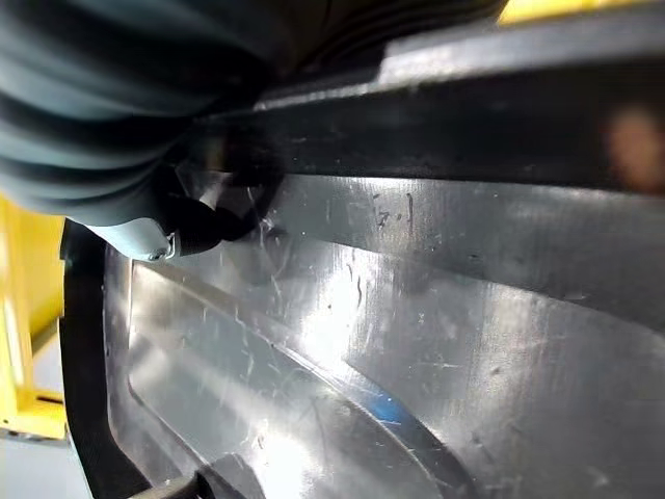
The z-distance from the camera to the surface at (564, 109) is 37 mm.
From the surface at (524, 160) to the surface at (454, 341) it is 34 mm.
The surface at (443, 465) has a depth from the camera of 65 mm.
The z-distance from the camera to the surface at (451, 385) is 64 mm.
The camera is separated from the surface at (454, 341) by 63 mm.
